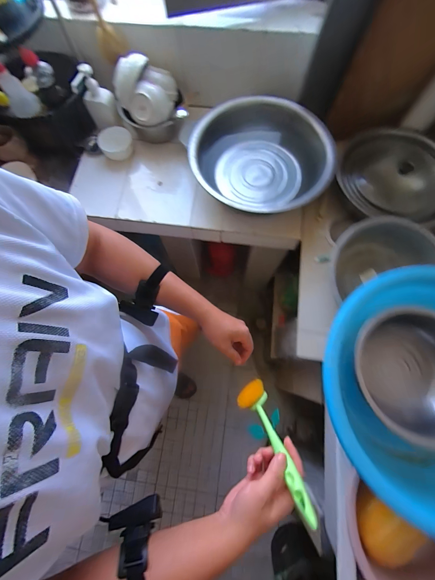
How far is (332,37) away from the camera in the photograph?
644 mm

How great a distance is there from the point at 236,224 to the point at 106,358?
0.607 metres

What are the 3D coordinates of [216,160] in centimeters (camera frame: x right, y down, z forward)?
(-0.2, -41.9, 78.8)

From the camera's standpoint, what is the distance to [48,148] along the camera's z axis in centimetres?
77.8

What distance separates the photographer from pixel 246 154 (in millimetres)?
802

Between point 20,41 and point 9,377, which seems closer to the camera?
point 9,377

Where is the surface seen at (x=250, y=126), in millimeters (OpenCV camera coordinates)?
(104, -519, 771)

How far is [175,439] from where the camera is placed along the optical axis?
4.134 ft

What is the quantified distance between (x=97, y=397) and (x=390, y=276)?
0.526 meters

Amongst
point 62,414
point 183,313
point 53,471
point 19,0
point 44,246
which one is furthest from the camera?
point 19,0

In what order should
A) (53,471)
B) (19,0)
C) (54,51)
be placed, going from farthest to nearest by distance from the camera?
(54,51) → (19,0) → (53,471)

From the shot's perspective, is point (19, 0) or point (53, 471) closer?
point (53, 471)

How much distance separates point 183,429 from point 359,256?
116.6cm

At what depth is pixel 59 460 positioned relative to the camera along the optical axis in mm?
214

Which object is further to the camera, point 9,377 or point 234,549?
point 234,549

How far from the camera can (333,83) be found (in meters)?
0.747

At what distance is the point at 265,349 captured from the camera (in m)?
1.362

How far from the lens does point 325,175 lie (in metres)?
0.646

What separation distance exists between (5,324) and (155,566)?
345 millimetres

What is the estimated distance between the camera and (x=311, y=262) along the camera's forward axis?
758 mm

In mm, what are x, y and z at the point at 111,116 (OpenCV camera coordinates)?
(-341, -561, 787)

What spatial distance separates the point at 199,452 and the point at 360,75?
5.263 ft

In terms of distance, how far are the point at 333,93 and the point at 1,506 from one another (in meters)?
1.109
